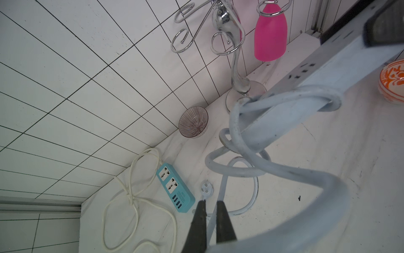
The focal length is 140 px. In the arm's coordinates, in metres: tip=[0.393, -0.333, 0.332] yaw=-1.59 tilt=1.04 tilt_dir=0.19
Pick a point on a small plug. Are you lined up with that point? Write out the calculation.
Small plug: at (206, 188)
Spot straight below the gripper: (250, 214)
Gap right in the image ≈ -0.114 m
Gap up in the image ≈ 0.061 m
Image right, in the arm's axes = (cos(yaw), sin(yaw)) = (cos(-1.59), sin(-1.59)) = (-0.019, -1.000)
Image up, in the arm's axes = (-sin(yaw), cos(yaw)) = (1.000, -0.019)
Move = gap right · image right + gap up · image up = -0.114 · (-0.019, -1.000) + 0.061 · (1.000, -0.019) = (0.063, 0.113) m
Target = tip + move = (0.393, -0.333) + (0.063, 0.113) = (0.456, -0.220) m
Distance to move = √(0.063² + 0.113²) = 0.129 m
Lined up (within 0.02 m)? 0.129 ≥ 0.02, so no
